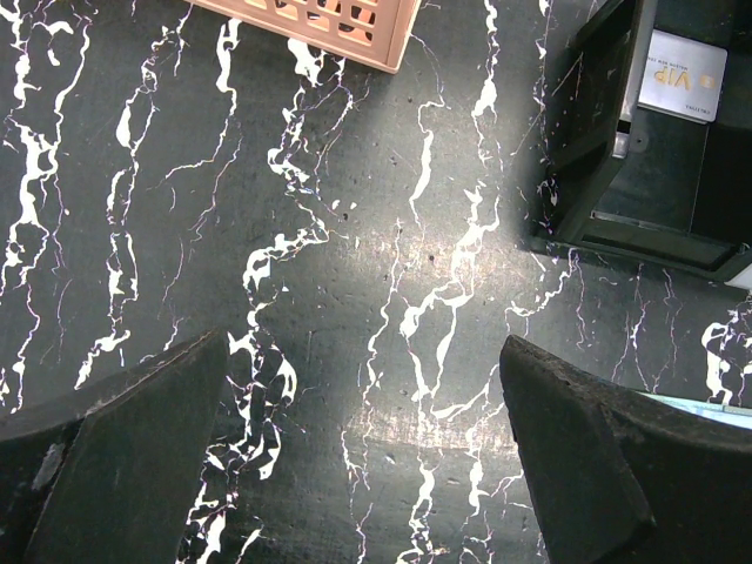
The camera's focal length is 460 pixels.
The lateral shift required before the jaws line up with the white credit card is 22cm to the right.
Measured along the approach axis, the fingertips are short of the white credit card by 24cm.
